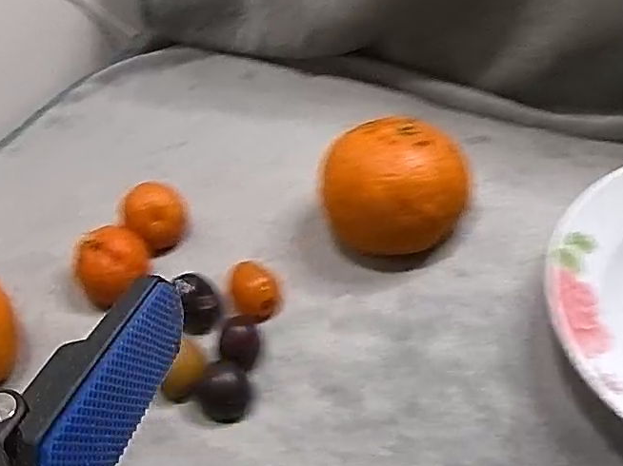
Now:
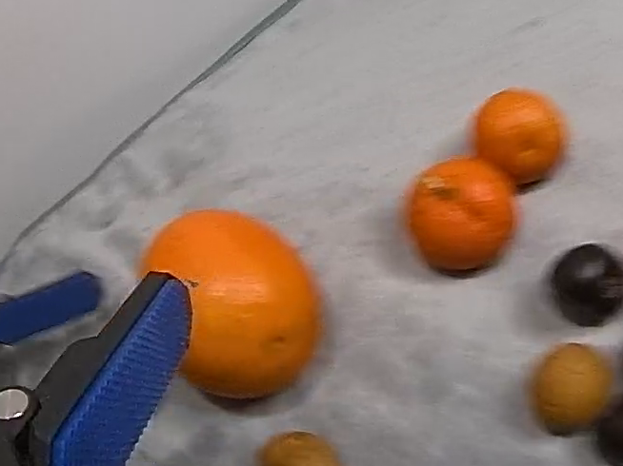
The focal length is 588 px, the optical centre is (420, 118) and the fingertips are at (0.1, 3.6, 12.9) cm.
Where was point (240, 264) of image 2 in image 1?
out of view
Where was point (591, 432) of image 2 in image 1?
[197, 399]
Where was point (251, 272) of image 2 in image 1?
out of view
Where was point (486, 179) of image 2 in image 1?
[125, 237]
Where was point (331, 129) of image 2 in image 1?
[34, 220]
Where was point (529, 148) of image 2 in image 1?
[157, 219]
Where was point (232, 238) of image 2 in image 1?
out of view
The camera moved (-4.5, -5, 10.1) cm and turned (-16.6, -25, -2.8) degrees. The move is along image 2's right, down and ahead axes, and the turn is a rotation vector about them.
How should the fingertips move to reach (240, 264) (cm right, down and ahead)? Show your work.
In image 1: out of view, so can't triangulate
Depth by eye: about 17.6 cm
Right of the camera: about -5.7 cm
Down from the camera: about 4.6 cm
Offset = (right, down, depth) - fingertips = (-5.7, 4.6, 17.6) - (0.1, 3.6, 12.9) = (-5.8, 1.0, 4.7) cm
Is that point where the fingertips would close? no
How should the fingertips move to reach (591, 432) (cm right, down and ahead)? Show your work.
In image 1: (197, 399)
Lens distortion: significant, but it mostly cancels in the depth
With the camera's turn undone = (197, 399) rotated by (16.6, 25, 2.8) degrees = (464, 194)
Parallax in y = 194 - 432 = -238 px
Pixels from centre = 194 - 118 = 76 px
Depth = (focal length * move down - pixels from centre * move ahead) / parallax = (588 * (-5) - 76 * 10.1) / (-238) = (-2940 - 767.6) / (-238) = -3707.6 / (-238) = 15.6 cm
Right of the camera: about 5.2 cm
Down from the camera: about 9.7 cm
Offset = (right, down, depth) - fingertips = (5.2, 9.7, 15.6) - (0.1, 3.6, 12.9) = (5.1, 6.1, 2.7) cm
Is that point where the fingertips would close? no
